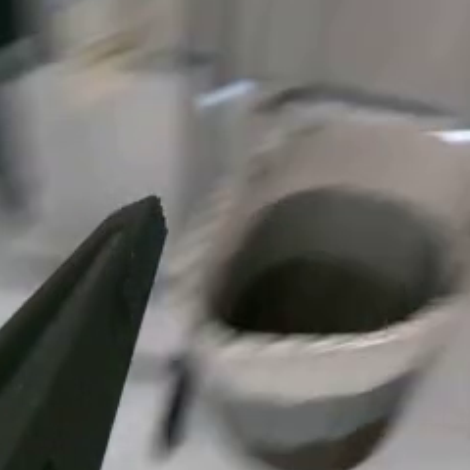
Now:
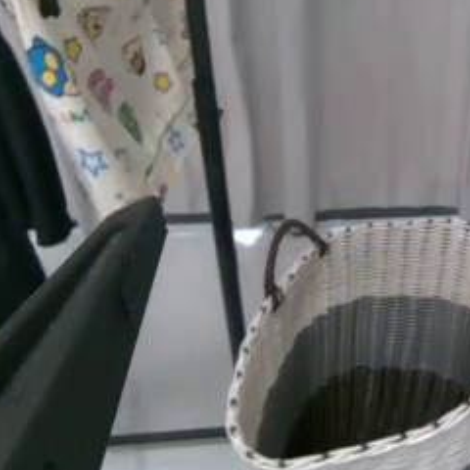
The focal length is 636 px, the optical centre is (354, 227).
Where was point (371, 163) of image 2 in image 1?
[357, 47]
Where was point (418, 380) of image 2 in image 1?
[368, 276]
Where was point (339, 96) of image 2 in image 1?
out of view
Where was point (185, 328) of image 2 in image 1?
[137, 179]
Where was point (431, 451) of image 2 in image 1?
[373, 356]
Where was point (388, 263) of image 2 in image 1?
[361, 159]
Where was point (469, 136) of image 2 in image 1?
[463, 41]
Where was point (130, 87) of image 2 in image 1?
out of view
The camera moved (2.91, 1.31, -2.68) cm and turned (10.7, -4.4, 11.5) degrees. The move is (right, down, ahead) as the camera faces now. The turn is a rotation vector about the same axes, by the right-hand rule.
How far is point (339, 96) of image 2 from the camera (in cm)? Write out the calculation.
Same point in image 1: out of view, so can't triangulate
Depth by eye ≈ 157.0 cm
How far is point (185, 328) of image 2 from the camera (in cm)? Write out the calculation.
Same point in image 1: (137, 179)
Lens distortion: small
Corrected for the turn = (137, 179) rotated by (-10.7, 4.4, -11.5) degrees = (195, 336)
Parallax in x = 195 − 185 = 10 px
Pixels from centre = 195 − 354 = -159 px
Depth = (focal length × move right − pixels from centre × move ahead) / parallax = (636 × 2.91 − (-159) × (-2.68)) / 10 = (1850.76 − 426.12) / 10 = 1424.64 / 10 = 142.5 cm
